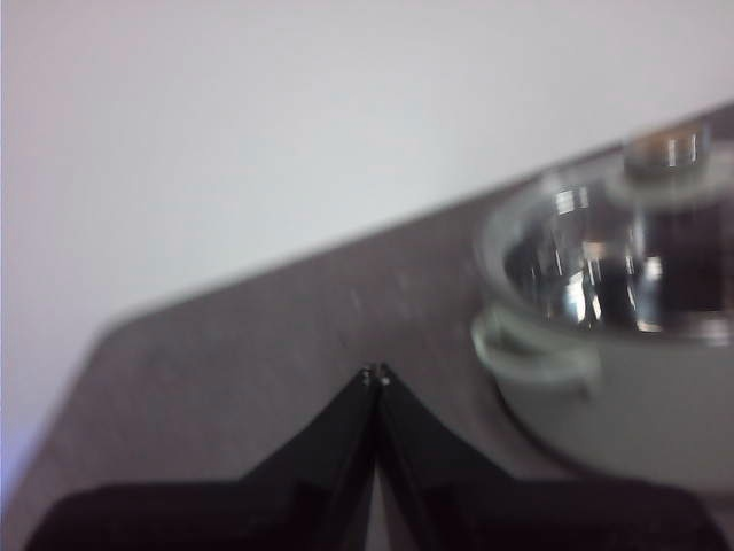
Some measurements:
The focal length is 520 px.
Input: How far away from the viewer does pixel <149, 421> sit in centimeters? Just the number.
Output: 56.0
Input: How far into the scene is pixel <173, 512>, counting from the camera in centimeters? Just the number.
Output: 5.3
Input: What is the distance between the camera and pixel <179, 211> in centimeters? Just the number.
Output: 75.5
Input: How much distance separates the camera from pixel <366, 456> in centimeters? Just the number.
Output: 10.9
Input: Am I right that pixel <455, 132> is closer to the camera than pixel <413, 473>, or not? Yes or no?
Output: no
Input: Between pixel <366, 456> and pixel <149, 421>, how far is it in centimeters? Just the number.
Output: 52.4
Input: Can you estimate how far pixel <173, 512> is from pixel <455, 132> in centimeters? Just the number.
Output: 79.0
